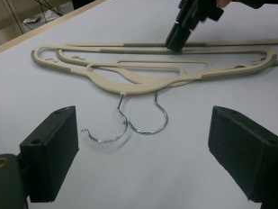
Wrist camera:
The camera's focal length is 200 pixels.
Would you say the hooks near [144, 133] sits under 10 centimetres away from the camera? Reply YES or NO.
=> NO
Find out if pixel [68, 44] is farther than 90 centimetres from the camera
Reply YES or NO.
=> NO
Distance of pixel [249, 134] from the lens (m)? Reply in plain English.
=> From where the picture was taken, pixel [249, 134] is about 0.077 metres away.
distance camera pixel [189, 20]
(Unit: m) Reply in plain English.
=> Pixel [189, 20] lies at roughly 0.292 metres from the camera.
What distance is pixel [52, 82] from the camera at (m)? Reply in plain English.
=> In this image, the depth of pixel [52, 82] is roughly 0.309 metres.
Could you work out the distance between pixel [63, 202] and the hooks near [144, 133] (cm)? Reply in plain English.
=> The direct distance between pixel [63, 202] and the hooks near [144, 133] works out to 10.8 centimetres.
